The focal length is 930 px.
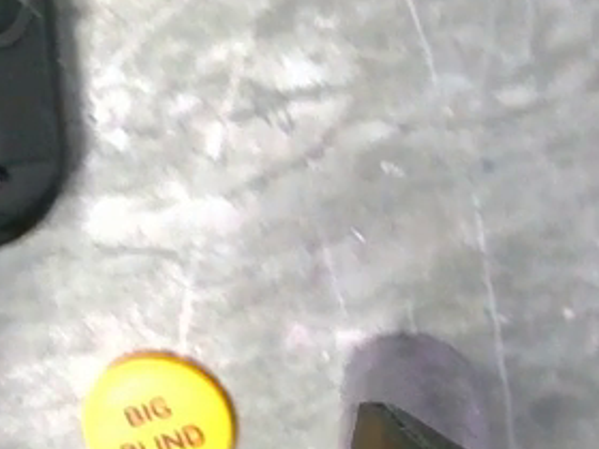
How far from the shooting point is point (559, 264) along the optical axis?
27.5 centimetres

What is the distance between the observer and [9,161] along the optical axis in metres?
0.254

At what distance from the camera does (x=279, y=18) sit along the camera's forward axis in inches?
10.29

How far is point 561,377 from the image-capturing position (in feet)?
0.930

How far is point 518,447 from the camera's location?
11.41 inches

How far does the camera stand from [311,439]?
0.293m

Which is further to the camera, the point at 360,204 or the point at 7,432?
the point at 7,432

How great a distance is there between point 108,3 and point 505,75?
0.361 feet

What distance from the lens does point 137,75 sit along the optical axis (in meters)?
0.267

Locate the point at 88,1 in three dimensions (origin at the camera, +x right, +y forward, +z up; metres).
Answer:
(-0.060, 0.262, 0.063)

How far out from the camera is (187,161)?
0.894 ft

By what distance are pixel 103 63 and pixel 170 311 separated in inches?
3.05

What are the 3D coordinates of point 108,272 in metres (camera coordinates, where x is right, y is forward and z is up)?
(-0.060, 0.282, -0.015)

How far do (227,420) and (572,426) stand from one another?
0.335ft

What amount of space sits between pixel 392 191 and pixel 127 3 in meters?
0.092

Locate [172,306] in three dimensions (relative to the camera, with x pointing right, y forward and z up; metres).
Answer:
(-0.040, 0.284, -0.025)

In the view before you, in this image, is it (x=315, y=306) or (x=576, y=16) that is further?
(x=315, y=306)

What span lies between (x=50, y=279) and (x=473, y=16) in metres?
0.144

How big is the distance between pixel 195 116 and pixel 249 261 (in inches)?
1.81

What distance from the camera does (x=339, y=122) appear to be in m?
0.268
